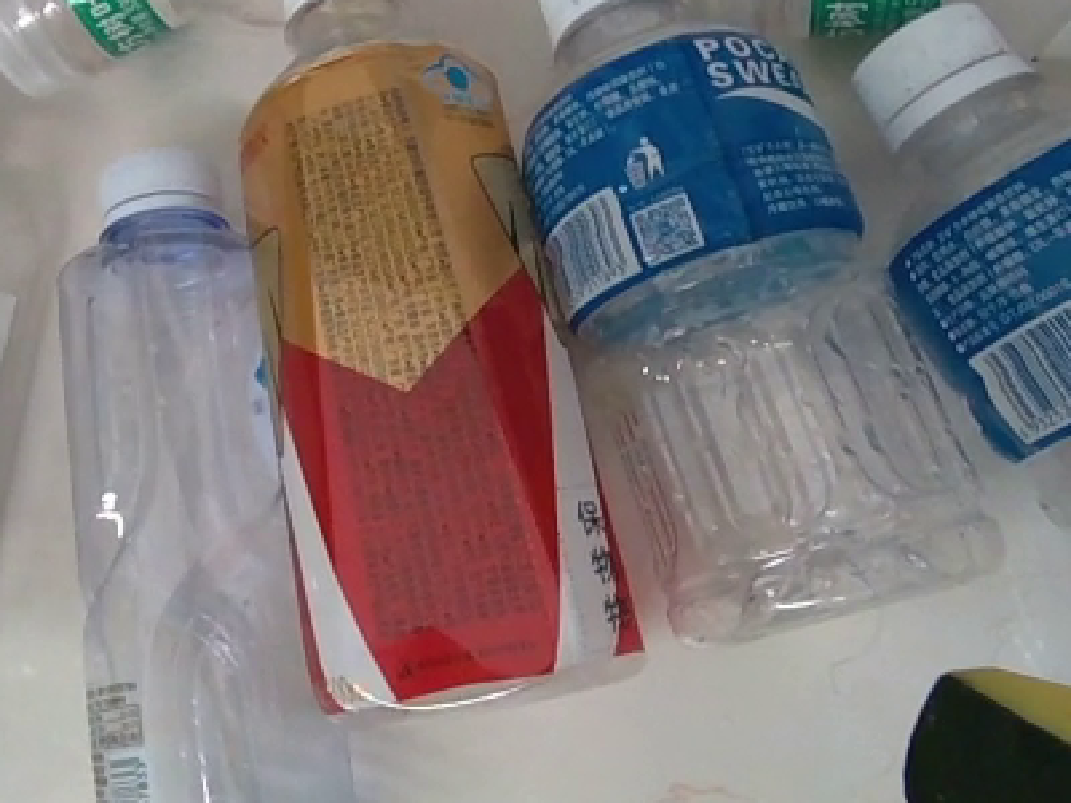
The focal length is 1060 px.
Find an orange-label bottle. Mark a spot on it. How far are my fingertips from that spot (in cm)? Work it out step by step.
Where the fingertips would meet: pixel (395, 716), depth ~ 9.4 cm
Orange-label bottle: pixel (459, 568), depth ~ 19.2 cm
Forward = object depth - fingertip depth = 19.2 - 9.4 = 9.8 cm
Right of the fingertips ~ 1.3 cm
Down from the fingertips ~ 0.8 cm
Total distance = sqrt(forward**2 + right**2 + down**2) = sqrt(9.8**2 + 1.3**2 + 0.8**2) = 9.9 cm
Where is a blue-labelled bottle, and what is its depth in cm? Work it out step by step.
Location: (780, 448)
Opposite edges: (576, 342), (861, 220)
Apparent size = sqrt((861 - 576)**2 + (342 - 220)**2) = 310 px
Actual size ~ 6.0 cm
Depth = focal length * actual size / apparent size = 1060 * 6.0 / 310 = 20.5 cm
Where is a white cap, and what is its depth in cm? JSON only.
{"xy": [949, 57], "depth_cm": 21.3}
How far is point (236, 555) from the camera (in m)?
0.230
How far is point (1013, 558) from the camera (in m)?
0.227
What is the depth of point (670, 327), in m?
0.204
